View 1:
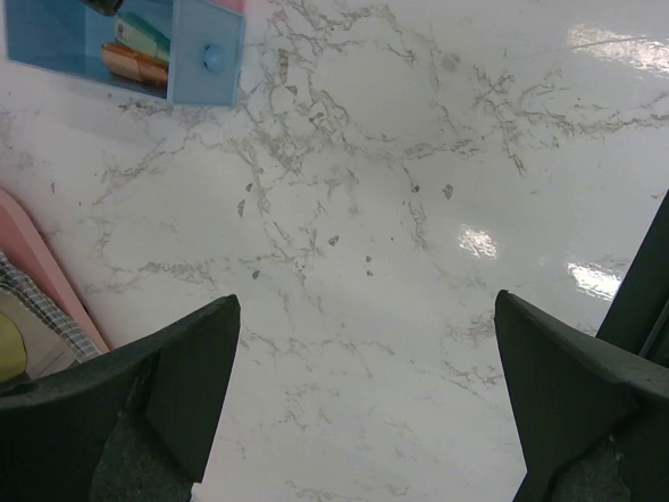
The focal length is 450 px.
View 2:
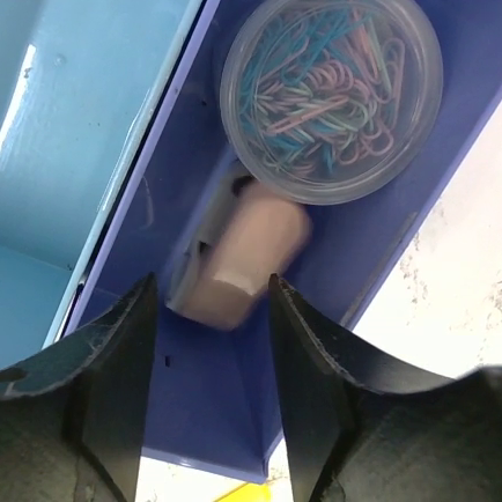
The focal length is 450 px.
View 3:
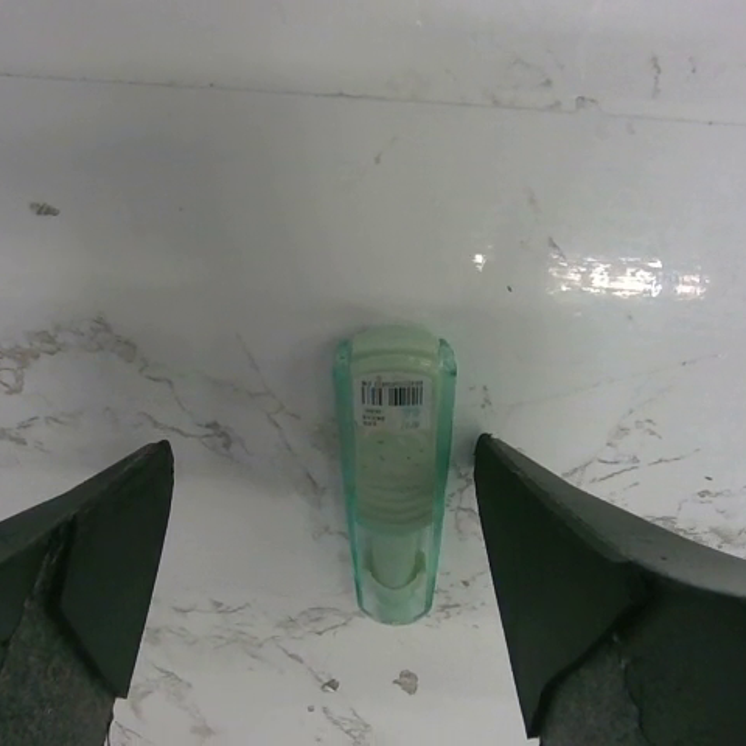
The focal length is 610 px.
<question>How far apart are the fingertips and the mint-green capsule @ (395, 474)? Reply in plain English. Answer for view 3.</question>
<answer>0.8 inches, roughly.</answer>
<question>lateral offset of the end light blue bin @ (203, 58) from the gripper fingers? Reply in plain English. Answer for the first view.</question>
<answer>My estimate is 4.9 inches to the left.</answer>
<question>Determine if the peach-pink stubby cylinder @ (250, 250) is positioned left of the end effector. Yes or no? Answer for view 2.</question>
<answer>No</answer>
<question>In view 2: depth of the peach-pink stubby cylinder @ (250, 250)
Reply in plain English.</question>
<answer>Around 5.9 inches.</answer>
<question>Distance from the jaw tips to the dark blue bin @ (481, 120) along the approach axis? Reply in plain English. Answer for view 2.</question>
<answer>0.4 inches or so.</answer>
